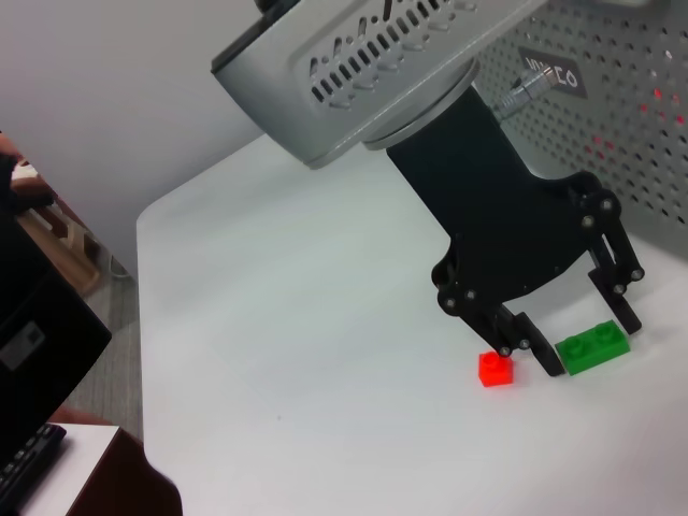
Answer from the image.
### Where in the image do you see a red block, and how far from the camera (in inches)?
(496, 370), 13.3 in

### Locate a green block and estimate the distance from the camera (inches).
(595, 345), 12.7 in

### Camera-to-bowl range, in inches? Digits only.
No bowl visible.

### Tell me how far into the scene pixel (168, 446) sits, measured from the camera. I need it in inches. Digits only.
16.8

